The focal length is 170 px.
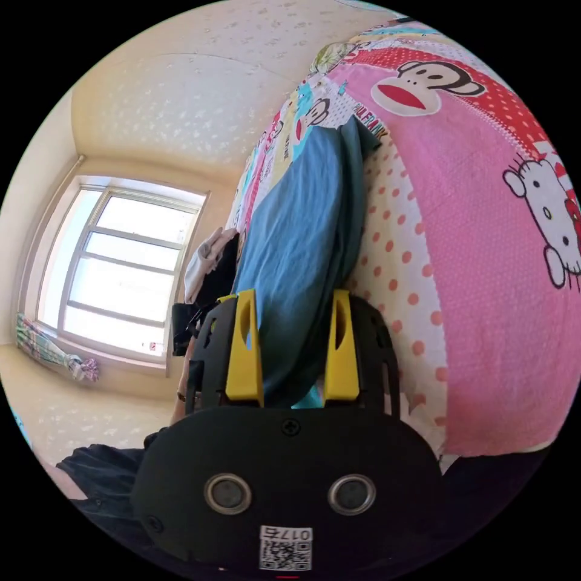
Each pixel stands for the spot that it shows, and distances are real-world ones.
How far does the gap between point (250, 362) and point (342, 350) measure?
4.2 cm

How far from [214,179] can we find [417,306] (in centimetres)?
204.7

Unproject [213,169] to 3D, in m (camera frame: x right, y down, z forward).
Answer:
(-0.764, -1.295, 1.303)

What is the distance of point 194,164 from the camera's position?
121.8 centimetres

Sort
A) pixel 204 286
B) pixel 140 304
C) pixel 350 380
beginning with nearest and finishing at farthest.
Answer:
pixel 350 380 → pixel 204 286 → pixel 140 304

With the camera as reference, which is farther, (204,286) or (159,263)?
(159,263)

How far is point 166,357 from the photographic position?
45.76 inches

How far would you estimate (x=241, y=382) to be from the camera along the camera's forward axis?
2.48 inches

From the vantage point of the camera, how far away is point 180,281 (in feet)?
4.381

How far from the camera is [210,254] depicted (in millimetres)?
513

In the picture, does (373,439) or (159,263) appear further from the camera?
(159,263)

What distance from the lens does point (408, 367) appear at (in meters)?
0.075

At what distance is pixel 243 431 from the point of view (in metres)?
0.042

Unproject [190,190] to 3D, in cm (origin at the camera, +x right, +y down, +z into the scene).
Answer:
(-100.1, -108.0, 131.7)

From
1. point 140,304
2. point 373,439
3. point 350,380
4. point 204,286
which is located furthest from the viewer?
point 140,304

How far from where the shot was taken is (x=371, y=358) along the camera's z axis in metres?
0.070

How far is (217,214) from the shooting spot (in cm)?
143.4

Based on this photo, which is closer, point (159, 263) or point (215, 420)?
point (215, 420)

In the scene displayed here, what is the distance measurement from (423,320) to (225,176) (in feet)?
6.495

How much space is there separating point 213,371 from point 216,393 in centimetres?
1.1

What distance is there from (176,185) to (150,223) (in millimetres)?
484

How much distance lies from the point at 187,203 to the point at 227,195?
465 millimetres

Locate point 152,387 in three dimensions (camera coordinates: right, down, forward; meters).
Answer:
(-1.217, 0.793, 1.063)
